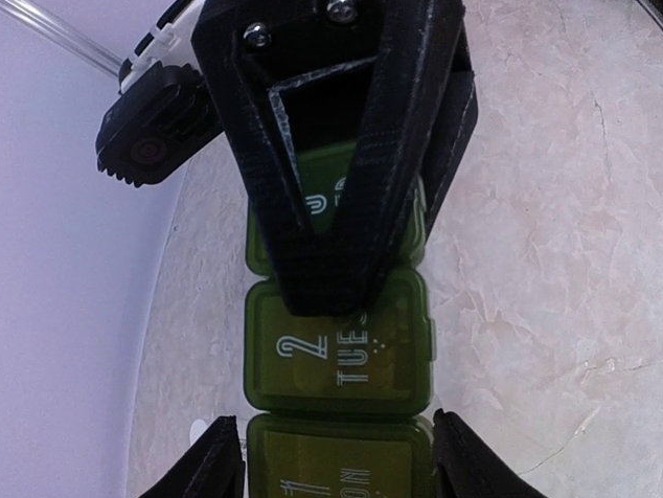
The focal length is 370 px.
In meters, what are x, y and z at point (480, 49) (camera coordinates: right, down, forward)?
(0.145, -0.195, 0.305)

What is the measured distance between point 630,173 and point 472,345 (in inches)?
6.21

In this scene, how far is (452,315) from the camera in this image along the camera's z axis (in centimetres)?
23.5

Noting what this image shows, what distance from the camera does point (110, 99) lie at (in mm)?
560

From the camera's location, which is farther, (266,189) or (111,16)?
(111,16)

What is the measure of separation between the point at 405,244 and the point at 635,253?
19.4 cm

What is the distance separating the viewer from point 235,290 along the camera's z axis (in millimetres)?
399

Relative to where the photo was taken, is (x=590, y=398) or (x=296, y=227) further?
(x=590, y=398)

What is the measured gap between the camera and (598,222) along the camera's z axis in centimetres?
19.0

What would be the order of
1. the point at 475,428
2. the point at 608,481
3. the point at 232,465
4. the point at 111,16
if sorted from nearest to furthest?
the point at 232,465, the point at 608,481, the point at 475,428, the point at 111,16

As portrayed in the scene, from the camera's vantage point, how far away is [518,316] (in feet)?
0.675

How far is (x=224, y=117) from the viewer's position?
3.00 inches

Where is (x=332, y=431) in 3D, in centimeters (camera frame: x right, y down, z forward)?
(0.0, 3.6, 6.6)

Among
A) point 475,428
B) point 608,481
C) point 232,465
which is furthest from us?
point 475,428

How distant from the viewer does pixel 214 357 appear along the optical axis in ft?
1.247

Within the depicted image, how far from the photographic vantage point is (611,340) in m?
0.163

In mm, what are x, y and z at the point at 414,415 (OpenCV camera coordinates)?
(16, 32, 65)

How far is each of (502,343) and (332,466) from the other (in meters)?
0.177

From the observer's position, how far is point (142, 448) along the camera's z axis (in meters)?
0.413

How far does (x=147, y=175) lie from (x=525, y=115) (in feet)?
0.871

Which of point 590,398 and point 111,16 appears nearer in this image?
point 590,398

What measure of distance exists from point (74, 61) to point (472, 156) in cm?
68.1

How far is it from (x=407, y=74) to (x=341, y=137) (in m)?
0.026
